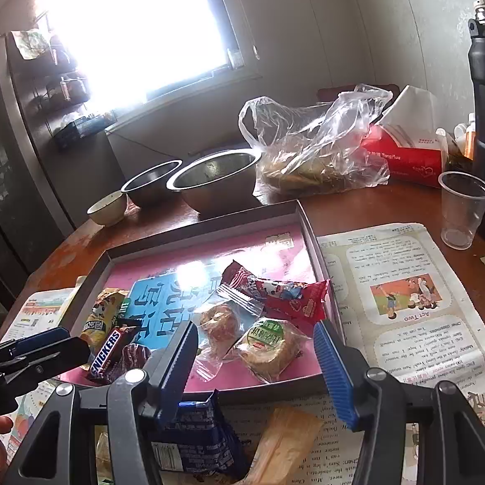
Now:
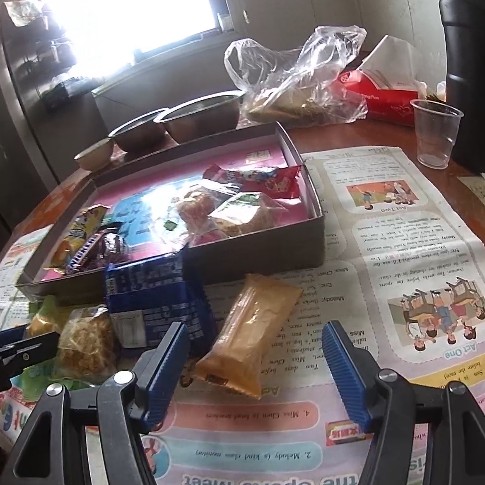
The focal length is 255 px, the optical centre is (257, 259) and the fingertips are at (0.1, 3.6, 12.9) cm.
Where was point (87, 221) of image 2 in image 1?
[105, 310]
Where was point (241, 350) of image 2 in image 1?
[269, 484]
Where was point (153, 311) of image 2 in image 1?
[188, 447]
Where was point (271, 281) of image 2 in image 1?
[294, 412]
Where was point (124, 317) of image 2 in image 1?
[161, 446]
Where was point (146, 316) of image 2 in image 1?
[181, 449]
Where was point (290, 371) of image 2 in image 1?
out of view
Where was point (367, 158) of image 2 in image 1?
[391, 243]
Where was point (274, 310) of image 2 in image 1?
[298, 448]
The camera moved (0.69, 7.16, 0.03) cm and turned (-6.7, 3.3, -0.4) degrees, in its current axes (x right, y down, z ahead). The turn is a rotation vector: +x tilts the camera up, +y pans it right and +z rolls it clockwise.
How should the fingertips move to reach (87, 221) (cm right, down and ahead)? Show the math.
Same point in image 1: (105, 310)
Lens distortion: too large to triangulate
Depth ≈ 24.2 cm
Right of the camera ≈ -19.5 cm
Down from the camera ≈ -4.3 cm
Offset = (right, down, depth) - fingertips = (-19.5, -4.3, 24.2) - (0.1, 3.6, 12.9) = (-19.6, -7.9, 11.3) cm
If I closed now, would that point be between the fingertips? no
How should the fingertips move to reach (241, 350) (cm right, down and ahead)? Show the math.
Same point in image 1: (269, 484)
Lens distortion: too large to triangulate
Depth ≈ 11.7 cm
Right of the camera ≈ -0.8 cm
Down from the camera ≈ 4.4 cm
Offset = (right, down, depth) - fingertips = (-0.8, 4.4, 11.7) - (0.1, 3.6, 12.9) = (-0.9, 0.8, -1.2) cm
If I closed now, would that point be between the fingertips? yes
